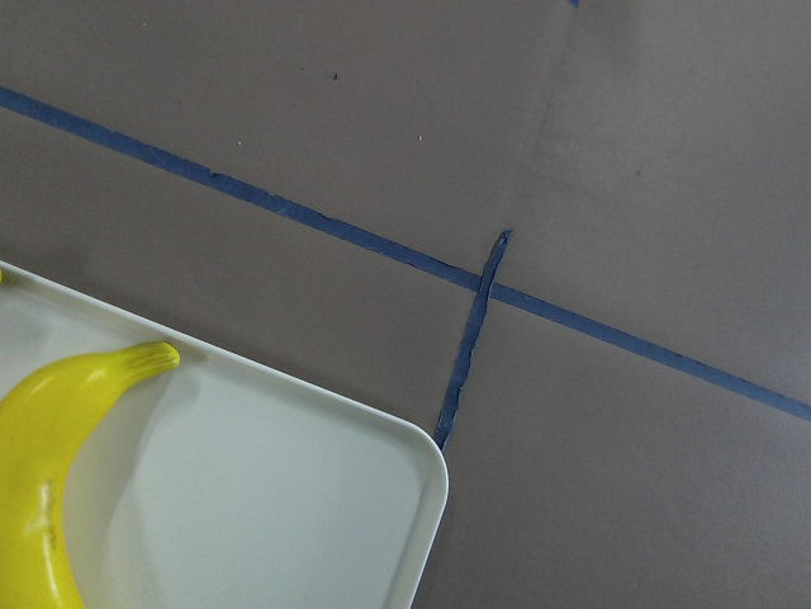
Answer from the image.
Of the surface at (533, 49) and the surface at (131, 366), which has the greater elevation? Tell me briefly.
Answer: The surface at (131, 366) is higher.
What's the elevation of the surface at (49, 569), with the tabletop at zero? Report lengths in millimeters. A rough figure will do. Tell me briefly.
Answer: Its height is 31 mm.
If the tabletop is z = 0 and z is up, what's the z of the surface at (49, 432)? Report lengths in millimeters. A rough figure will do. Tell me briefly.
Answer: It's 29 mm up.
